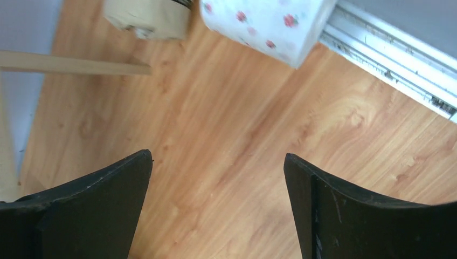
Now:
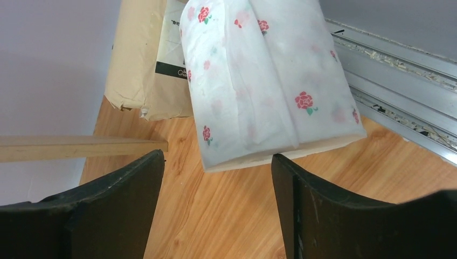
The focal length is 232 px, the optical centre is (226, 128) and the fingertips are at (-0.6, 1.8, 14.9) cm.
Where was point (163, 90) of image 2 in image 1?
[166, 13]
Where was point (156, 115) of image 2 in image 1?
[160, 33]
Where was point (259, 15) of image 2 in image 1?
out of view
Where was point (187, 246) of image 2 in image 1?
[176, 147]
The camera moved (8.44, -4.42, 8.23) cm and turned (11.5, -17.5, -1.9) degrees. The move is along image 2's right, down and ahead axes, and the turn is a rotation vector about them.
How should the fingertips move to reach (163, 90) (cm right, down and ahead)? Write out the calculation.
Match in image 1: (166, 13)
Lens distortion: small
With the camera's turn undone = (166, 13) rotated by (-11.5, 17.5, 1.9) degrees = (243, 68)
Shift in x = 243 - 163 = 80 px
Pixels from centre = 243 - 226 = 17 px
Depth = (focal length · move right - pixels from centre · move ahead) / shift = (232 · 8.44 - 17 · 8.23) / 80 = (1958.08 - 139.91) / 80 = 1818.17 / 80 = 22.7 cm
Right of the camera = (x - centre x) · depth / focal length = (163 - 226) · 22.7 / 232 = -6.2 cm
Down from the camera = (y - centre y) · depth / focal length = (90 - 128) · 22.7 / 232 = -3.7 cm
Offset = (right, down, depth) - fingertips = (-6.2, -3.7, 22.7) - (-0.6, 1.8, 14.9) = (-5.6, -5.5, 7.8) cm
Is that point where the fingertips would close? no
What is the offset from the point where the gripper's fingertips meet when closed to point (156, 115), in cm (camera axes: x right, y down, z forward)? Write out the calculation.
Match in image 1: (160, 33)
Lens distortion: small
With the camera's turn undone = (160, 33) rotated by (-11.5, 17.5, 1.9) degrees = (237, 86)
Shift in x = 237 - 156 = 81 px
Pixels from centre = 237 - 226 = 11 px
Depth = (focal length · move right - pixels from centre · move ahead) / shift = (232 · 8.44 - 11 · 8.23) / 81 = (1958.08 - 90.53) / 81 = 1867.55 / 81 = 23.1 cm
Right of the camera = (x - centre x) · depth / focal length = (156 - 226) · 23.1 / 232 = -7.0 cm
Down from the camera = (y - centre y) · depth / focal length = (115 - 128) · 23.1 / 232 = -1.3 cm
Offset = (right, down, depth) - fingertips = (-7.0, -1.3, 23.1) - (-0.6, 1.8, 14.9) = (-6.4, -3.1, 8.2) cm
Is that point where the fingertips would close? no
